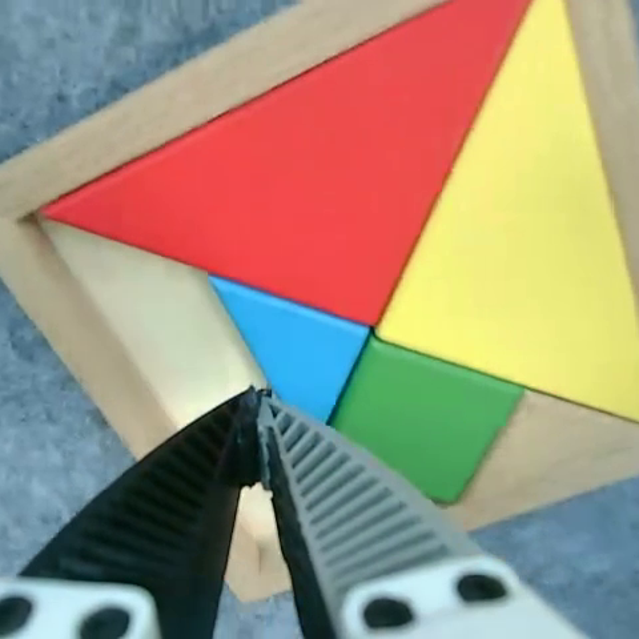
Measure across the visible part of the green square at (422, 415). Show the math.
Real size ≈ 3.5 cm
Endpoints: (349, 379), (489, 449)
Size in pixels = √((489 - 349)² + (449 - 379)²) = 157 px
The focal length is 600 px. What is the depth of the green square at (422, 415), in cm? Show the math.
Depth = focal length · real size / size in pixels = 600 · 3.5 / 157 = 13.4 cm
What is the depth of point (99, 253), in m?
0.12
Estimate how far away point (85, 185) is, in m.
0.11
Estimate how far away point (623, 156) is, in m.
0.11
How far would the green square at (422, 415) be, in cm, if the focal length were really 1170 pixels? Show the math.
Depth = focal length · real size / size in pixels = 1170 · 3.5 / 157 = 26.1 cm
